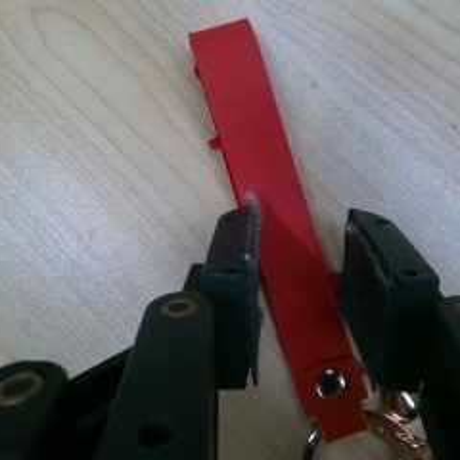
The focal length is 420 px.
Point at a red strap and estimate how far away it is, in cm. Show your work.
Pixel: (230, 69)
Edges: (214, 30), (342, 436)
Apparent size = √((342 - 214)² + (436 - 30)²) = 426 px
Actual size ≈ 9.1 cm
Distance = focal length × actual size / apparent size = 420 × 9.1 / 426 = 9.0 cm
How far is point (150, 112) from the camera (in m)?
0.114
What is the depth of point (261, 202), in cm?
9.2
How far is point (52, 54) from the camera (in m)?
0.115
